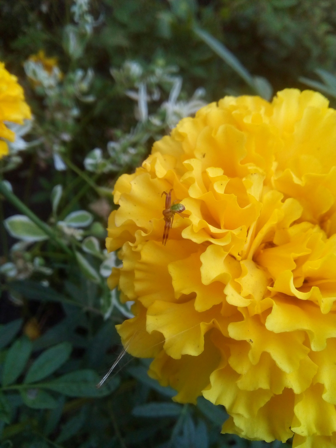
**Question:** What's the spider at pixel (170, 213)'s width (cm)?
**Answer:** roughly 0.5 centimeters

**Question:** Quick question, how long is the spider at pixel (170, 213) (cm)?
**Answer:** Estimated 1.4 centimeters.

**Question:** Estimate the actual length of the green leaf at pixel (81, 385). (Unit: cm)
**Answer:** Around 2.3 centimeters long.

